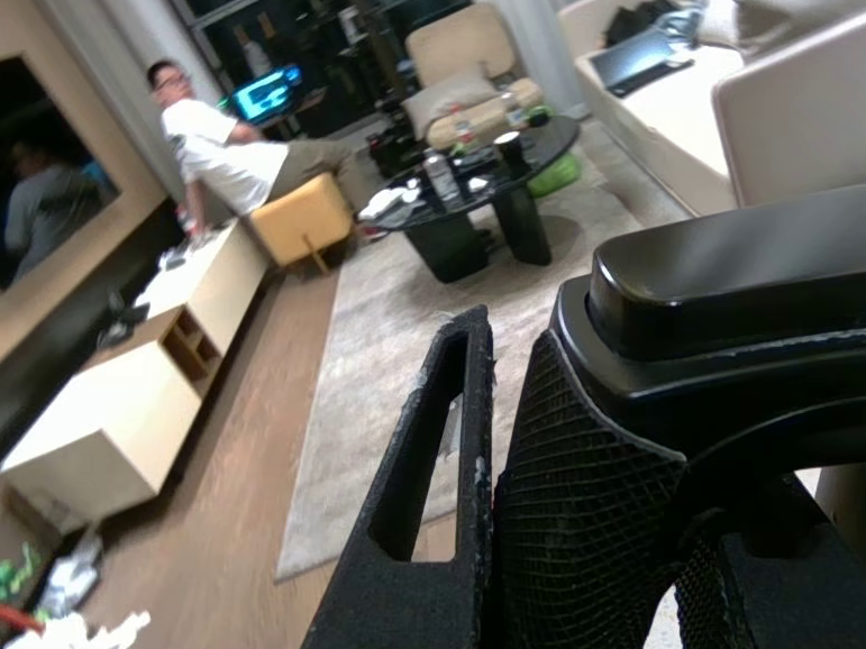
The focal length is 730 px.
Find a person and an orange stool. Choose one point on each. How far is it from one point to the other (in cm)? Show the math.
Person: pixel (215, 153), depth: about 340.8 cm
Orange stool: pixel (299, 217), depth: about 346.8 cm
Difference in the image plane: about 47.9 cm
Depth difference = 346.8 - 340.8 = 6.0 cm
Straight-line distance = sqrt(difference in the image plane^2 + depth difference^2) = sqrt(47.9^2 + 6.0^2) = 48.3 cm
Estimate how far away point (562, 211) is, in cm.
316.3
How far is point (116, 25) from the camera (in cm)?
355.2
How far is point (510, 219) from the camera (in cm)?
279.2
